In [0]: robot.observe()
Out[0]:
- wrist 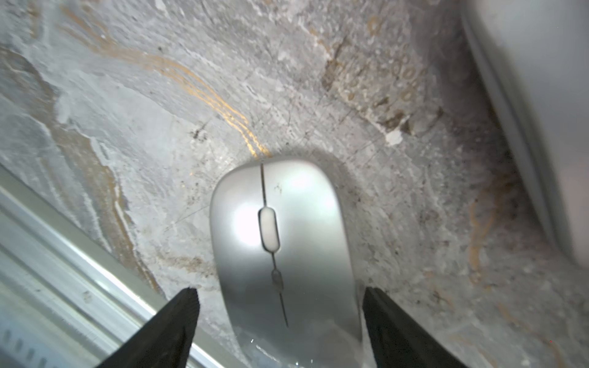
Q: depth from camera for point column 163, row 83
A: Depth: 3.7 inches.
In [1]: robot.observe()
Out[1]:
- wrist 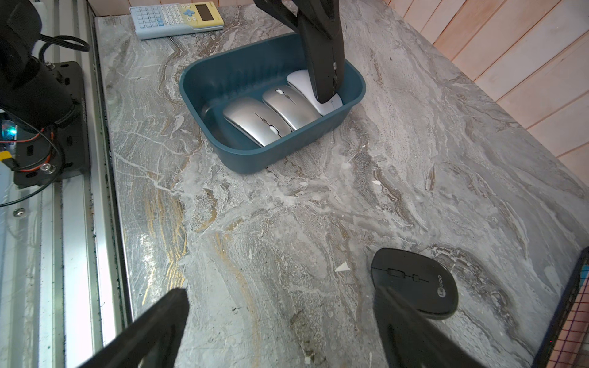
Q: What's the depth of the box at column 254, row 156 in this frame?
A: About 9.0 inches.
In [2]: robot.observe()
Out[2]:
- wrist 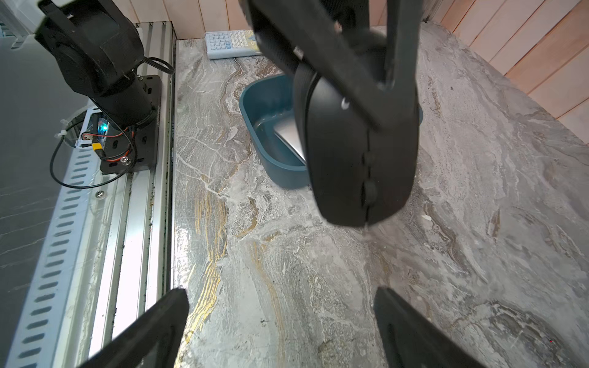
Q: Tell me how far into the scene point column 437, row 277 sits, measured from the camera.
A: Maybe 9.6 inches.
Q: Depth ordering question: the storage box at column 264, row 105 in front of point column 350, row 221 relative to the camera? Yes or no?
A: No
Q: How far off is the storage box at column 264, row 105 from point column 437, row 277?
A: I'd say 12.6 inches.
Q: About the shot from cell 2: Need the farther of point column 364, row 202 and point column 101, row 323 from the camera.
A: My answer is point column 101, row 323.
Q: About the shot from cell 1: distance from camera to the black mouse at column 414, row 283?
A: About 8.7 inches.
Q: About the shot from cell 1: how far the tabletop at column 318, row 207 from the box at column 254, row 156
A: Straight line: 4.3 inches.
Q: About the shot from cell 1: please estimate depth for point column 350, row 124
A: 13.9 inches from the camera.
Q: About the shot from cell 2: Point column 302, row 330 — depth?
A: It's about 8.4 inches away.
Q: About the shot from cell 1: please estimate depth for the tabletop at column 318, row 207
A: The tabletop at column 318, row 207 sits about 10.9 inches away.
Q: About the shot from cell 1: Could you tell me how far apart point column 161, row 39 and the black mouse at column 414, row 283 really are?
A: About 21.3 inches, straight-line.
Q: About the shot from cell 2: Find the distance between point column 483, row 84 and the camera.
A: Around 17.4 inches.
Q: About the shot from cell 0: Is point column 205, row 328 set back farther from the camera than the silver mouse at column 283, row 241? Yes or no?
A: Yes
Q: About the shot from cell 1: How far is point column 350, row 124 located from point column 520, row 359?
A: That's roughly 13.2 inches.
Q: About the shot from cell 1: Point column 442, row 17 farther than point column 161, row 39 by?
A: 4.0 inches farther.
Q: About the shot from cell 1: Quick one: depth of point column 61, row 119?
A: The camera is 10.4 inches from point column 61, row 119.
